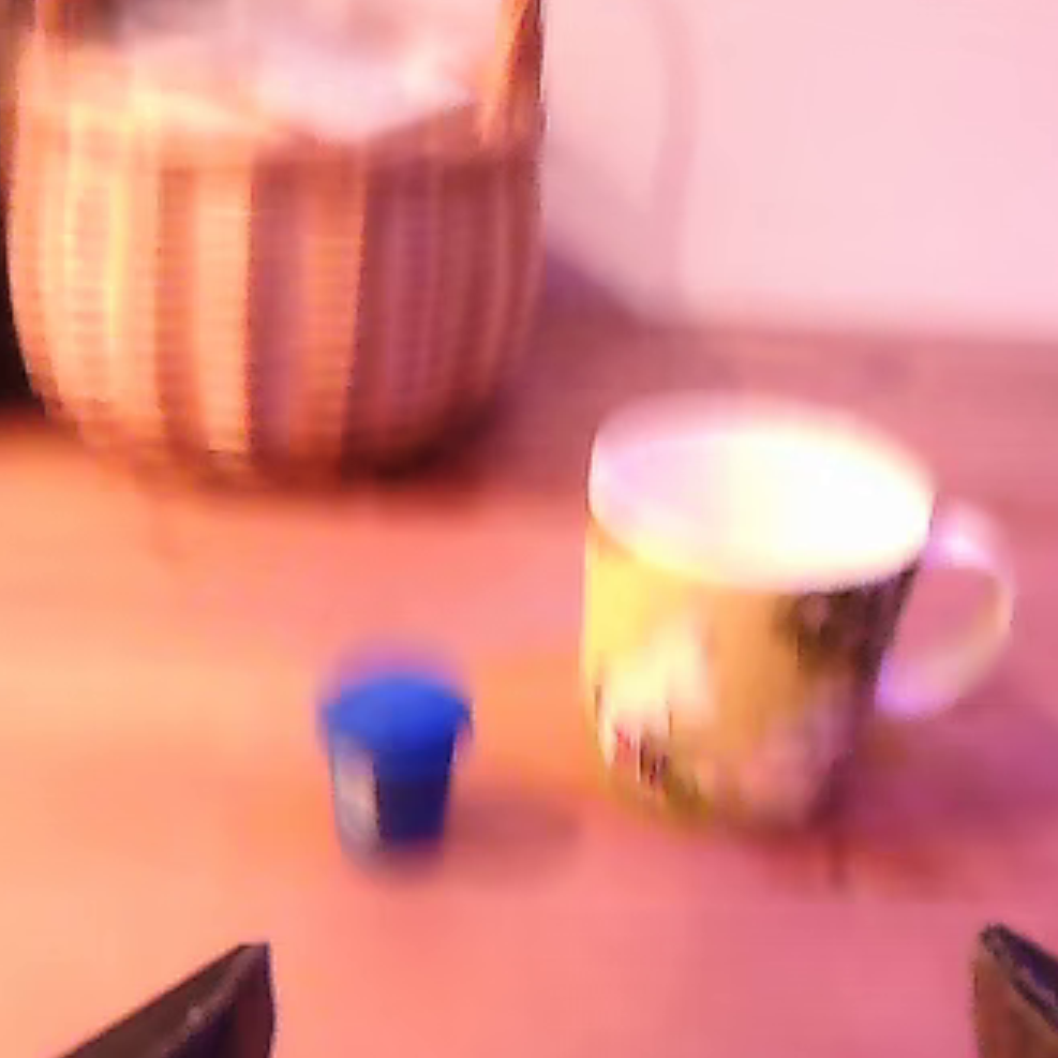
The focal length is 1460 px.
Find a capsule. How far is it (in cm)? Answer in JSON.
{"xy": [393, 757], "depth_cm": 31.4}
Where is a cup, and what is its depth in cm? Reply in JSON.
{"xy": [754, 609], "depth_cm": 31.9}
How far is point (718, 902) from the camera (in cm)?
33.8
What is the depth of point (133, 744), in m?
0.370
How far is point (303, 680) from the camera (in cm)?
40.2
